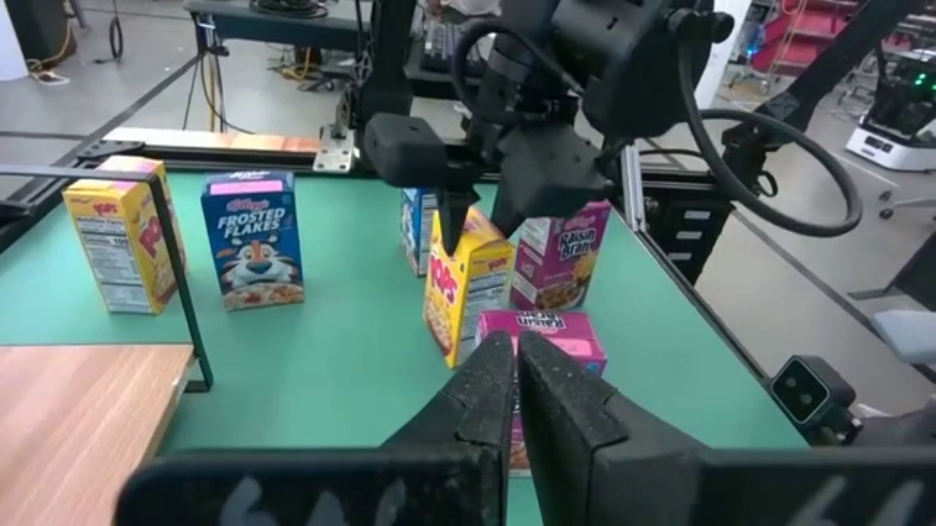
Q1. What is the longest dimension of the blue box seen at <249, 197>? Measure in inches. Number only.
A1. 4.9

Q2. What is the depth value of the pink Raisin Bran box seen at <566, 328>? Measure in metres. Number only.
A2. 0.291

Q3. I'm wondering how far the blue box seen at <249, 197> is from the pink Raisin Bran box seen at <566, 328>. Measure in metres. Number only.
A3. 0.276

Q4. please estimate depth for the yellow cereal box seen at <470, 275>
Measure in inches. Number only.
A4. 14.3

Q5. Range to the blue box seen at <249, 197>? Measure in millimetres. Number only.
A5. 388

